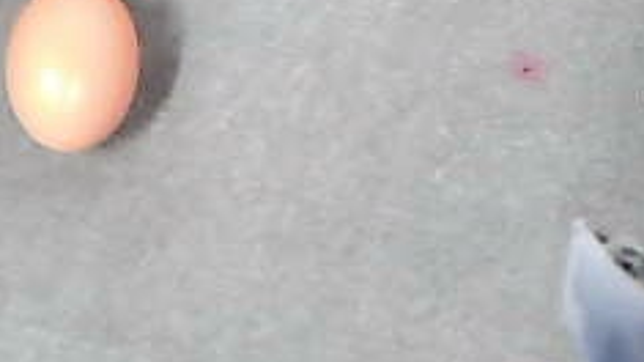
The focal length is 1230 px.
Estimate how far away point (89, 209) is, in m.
0.399
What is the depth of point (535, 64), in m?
0.385
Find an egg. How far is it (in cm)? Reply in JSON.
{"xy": [75, 37], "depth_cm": 38.5}
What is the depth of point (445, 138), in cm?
38.1
